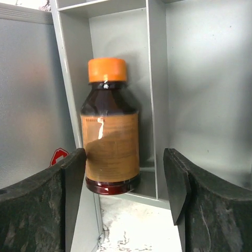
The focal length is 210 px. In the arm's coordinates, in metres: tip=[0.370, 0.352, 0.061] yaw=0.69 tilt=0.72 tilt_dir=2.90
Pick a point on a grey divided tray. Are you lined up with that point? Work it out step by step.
Grey divided tray: at (212, 79)
Where the gripper would land if it went straight down: (124, 152)
Gap right in the image ≈ 0.050 m
Gap up in the image ≈ 0.051 m
Image right, in the arm's axes = (cos(yaw), sin(yaw)) = (cos(0.69), sin(0.69)) = (0.771, 0.637)
Image up, in the arm's axes = (-sin(yaw), cos(yaw)) = (-0.637, 0.771)
Move = gap right × image right + gap up × image up = 0.050 × (0.771, 0.637) + 0.051 × (-0.637, 0.771) = (0.006, 0.071) m
Target = tip + move = (0.370, 0.352) + (0.006, 0.071) = (0.376, 0.423) m
Distance to move = √(0.006² + 0.071²) = 0.071 m
Lined up (within 0.02 m)? 0.071 ≥ 0.02, so no
